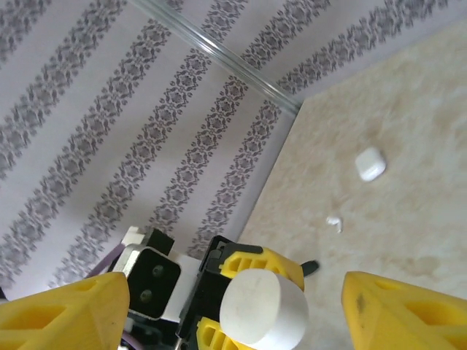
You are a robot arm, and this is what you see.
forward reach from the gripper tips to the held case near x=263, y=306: 0.035 metres
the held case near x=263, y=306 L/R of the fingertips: Right
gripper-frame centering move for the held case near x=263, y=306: 0.015 metres to the right and 0.051 metres down
